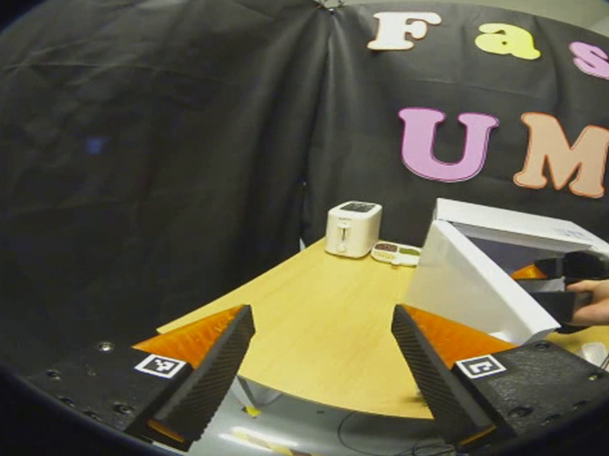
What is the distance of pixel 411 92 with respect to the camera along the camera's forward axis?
2.444ft

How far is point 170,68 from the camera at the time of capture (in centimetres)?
52.8

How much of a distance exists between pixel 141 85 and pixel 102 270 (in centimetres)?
52.8

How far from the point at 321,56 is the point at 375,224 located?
2.368 feet

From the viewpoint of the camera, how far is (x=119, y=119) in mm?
494

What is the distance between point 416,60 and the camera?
686mm

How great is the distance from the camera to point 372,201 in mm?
954

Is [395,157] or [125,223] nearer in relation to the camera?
[125,223]

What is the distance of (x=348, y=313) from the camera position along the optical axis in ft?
1.829

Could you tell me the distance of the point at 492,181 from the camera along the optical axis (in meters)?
0.714

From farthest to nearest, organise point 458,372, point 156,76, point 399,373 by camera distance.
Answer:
1. point 156,76
2. point 399,373
3. point 458,372

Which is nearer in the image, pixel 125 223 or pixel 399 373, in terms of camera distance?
pixel 399 373

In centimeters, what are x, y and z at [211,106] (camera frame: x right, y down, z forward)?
(-26.2, -37.3, 66.6)

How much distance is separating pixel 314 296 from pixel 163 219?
454mm

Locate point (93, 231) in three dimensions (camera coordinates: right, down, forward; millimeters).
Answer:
(-515, 20, 532)

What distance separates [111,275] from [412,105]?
105.6cm

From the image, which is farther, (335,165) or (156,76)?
(335,165)

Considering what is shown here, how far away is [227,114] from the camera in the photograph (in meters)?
0.710

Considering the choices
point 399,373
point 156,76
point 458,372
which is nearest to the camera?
point 458,372

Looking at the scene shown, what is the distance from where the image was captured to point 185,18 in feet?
1.545

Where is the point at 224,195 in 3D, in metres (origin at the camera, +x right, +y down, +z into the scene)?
(-0.242, -0.107, 0.802)

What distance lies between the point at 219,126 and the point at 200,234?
35.8cm

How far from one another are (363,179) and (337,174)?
0.098m
